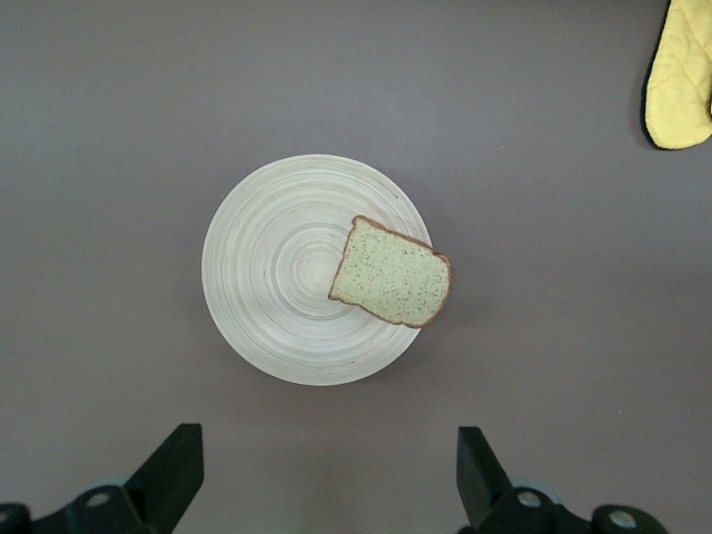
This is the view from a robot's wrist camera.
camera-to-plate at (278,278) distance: 58.3 centimetres
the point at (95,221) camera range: 58.3 centimetres
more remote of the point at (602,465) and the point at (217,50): The point at (602,465)
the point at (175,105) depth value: 55.6 centimetres
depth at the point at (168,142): 56.4 centimetres
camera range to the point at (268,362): 57.8 centimetres
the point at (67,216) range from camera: 58.2 centimetres
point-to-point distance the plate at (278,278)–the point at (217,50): 30.1 centimetres
